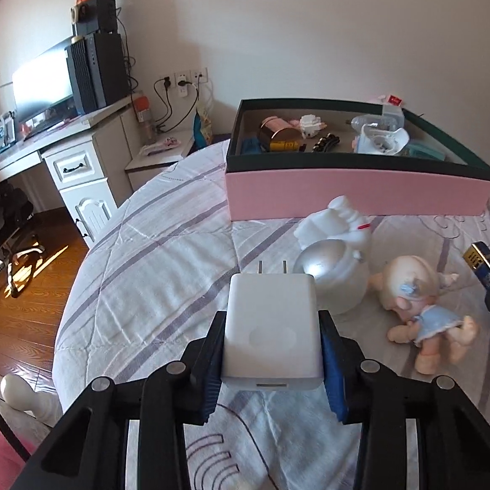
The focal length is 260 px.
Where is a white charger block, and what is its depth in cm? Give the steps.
Location: (272, 330)
Edges: (225, 332), (319, 332)
Size in the image = 319 − 225 = 94 px
True size ≈ 3.7 cm
Distance from the camera = focal length × true size ÷ size in the image = 260 × 3.7 ÷ 94 = 10.2 cm
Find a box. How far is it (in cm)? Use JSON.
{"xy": [276, 184], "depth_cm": 19.9}
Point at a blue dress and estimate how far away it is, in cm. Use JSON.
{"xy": [435, 319], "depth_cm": 11.8}
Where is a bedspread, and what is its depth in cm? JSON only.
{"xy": [272, 456], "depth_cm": 9.1}
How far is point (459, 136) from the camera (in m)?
1.31
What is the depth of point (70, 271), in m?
1.12
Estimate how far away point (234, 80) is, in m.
1.10
